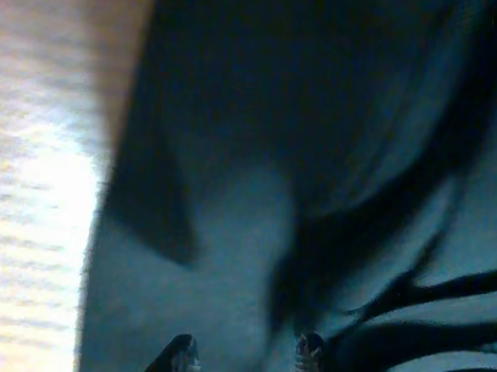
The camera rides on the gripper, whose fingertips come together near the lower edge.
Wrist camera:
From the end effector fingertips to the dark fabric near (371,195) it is 5.1cm.
